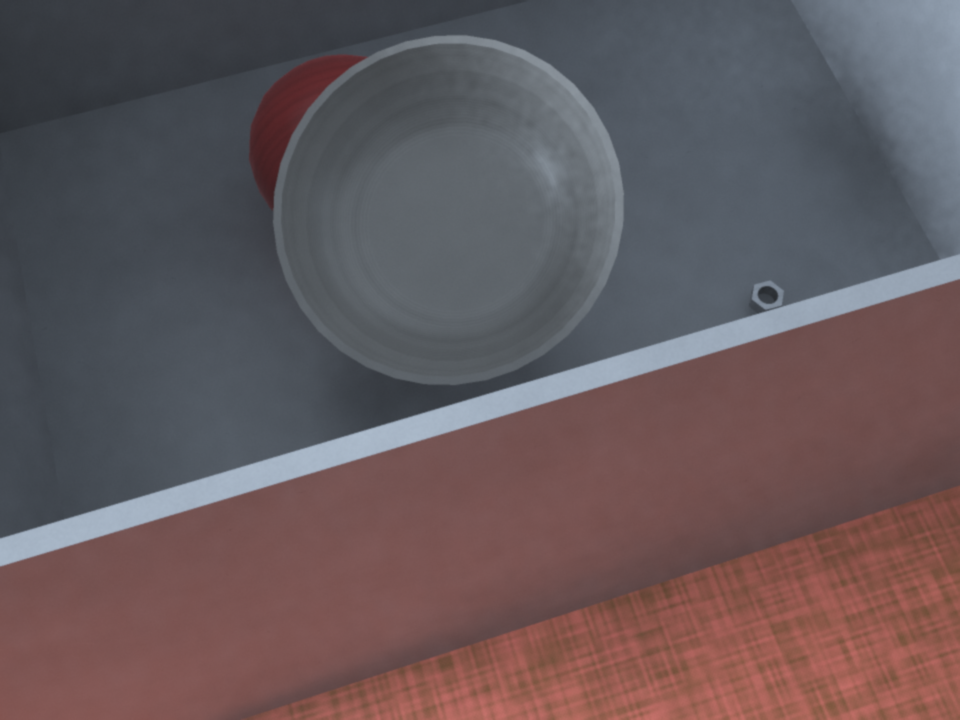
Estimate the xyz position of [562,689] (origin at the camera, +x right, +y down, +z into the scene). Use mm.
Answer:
(31, 124, 429)

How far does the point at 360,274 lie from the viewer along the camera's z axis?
0.443 metres

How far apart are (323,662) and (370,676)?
0.049 metres

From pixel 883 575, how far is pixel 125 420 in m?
0.312

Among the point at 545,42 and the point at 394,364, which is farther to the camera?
the point at 545,42

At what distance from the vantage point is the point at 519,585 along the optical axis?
1.233ft

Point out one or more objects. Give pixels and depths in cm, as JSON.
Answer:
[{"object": "bowl", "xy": [448, 210], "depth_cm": 44.5}]

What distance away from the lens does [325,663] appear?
0.387 metres

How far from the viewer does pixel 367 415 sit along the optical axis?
0.474 metres

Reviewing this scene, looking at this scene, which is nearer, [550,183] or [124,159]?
[550,183]

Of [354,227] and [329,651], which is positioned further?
[354,227]

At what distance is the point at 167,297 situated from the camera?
0.498 meters

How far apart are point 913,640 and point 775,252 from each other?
17.4 cm

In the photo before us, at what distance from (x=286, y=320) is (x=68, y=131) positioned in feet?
0.488

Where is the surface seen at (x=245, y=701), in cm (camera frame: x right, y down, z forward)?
(-8.2, 12.0, 40.0)

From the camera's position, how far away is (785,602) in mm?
443

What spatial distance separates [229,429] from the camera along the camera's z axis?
0.471 metres

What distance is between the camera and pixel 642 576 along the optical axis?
1.393 feet
